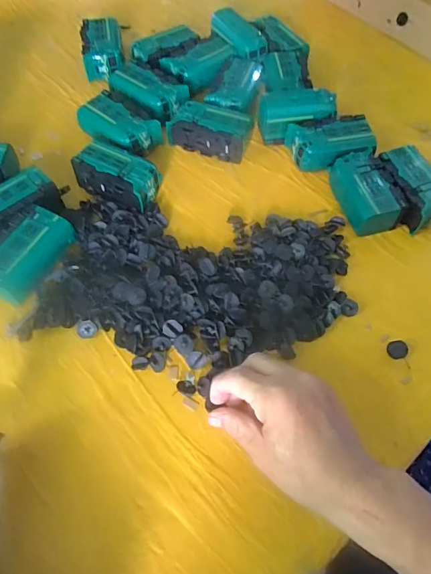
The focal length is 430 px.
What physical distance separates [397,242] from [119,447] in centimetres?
35.3

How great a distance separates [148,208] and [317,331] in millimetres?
225

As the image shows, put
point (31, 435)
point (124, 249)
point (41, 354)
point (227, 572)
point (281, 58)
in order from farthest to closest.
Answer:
point (281, 58)
point (124, 249)
point (41, 354)
point (31, 435)
point (227, 572)

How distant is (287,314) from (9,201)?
1.004 feet

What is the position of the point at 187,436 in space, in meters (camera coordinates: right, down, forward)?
(-0.024, 0.128, 0.367)

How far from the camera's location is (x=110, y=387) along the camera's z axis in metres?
0.386

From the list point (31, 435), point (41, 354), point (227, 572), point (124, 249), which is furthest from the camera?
point (124, 249)

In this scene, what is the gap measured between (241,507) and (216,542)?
0.031 meters

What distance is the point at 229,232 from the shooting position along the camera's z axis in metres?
0.471

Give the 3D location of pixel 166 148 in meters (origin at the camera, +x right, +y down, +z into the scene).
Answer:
(-0.061, -0.174, 0.538)

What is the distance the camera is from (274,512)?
33.8cm

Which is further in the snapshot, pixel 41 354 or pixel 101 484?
pixel 41 354

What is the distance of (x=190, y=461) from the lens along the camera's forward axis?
35.6 centimetres

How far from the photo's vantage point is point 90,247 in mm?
447

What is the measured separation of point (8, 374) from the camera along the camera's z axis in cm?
39.2

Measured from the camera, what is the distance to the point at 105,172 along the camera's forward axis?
465 millimetres

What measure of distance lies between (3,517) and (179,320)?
8.11 inches

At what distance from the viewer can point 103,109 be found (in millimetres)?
515

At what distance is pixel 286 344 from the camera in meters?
0.400

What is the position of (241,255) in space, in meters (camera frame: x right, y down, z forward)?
(0.027, -0.033, 0.447)

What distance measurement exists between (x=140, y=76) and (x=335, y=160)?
0.271 meters

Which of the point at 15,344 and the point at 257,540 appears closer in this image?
the point at 257,540

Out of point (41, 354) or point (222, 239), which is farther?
point (222, 239)
